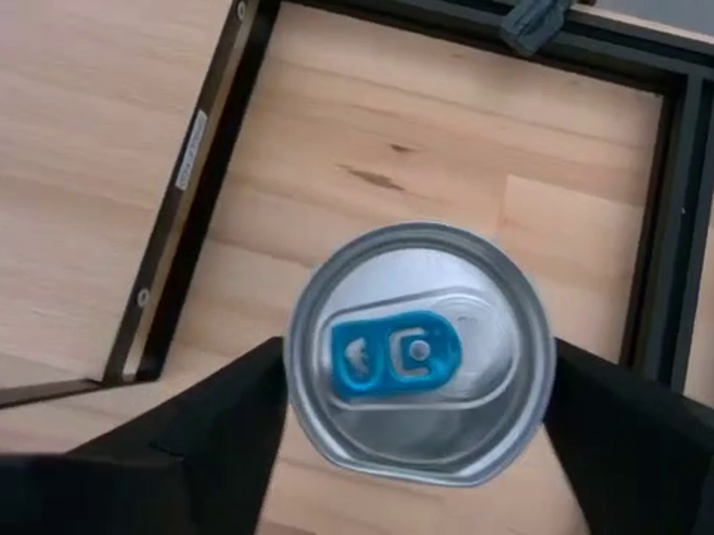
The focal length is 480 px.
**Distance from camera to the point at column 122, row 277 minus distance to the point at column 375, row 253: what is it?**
97 mm.

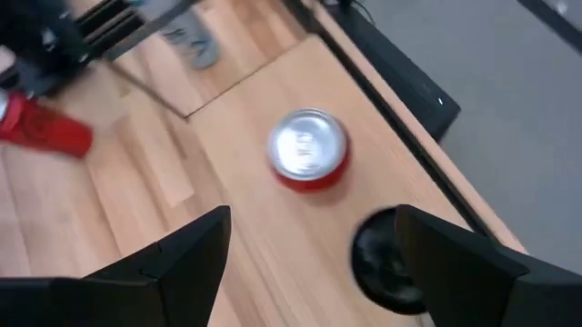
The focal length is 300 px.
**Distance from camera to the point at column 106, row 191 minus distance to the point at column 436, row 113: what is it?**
-248 mm.

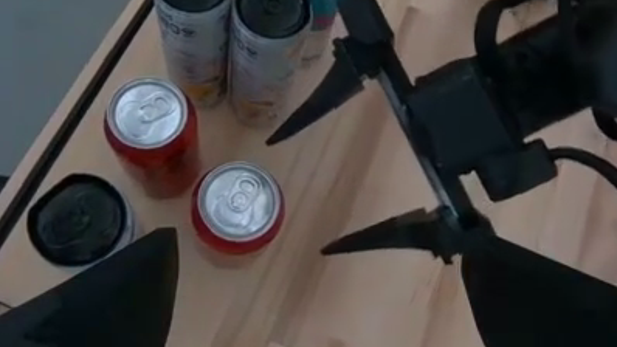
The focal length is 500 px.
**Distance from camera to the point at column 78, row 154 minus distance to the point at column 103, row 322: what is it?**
382 mm.

